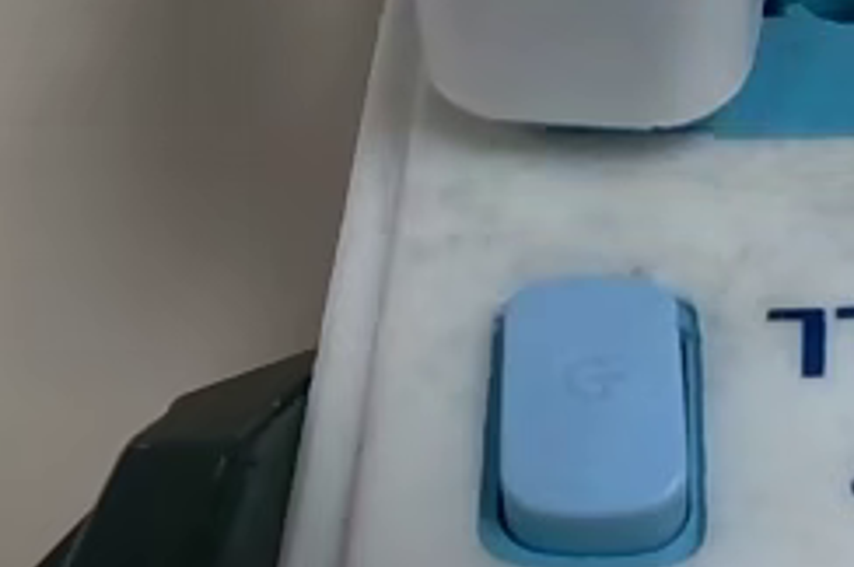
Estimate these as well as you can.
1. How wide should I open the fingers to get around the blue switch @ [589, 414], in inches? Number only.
0.4
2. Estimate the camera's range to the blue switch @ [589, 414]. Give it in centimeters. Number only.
7.9
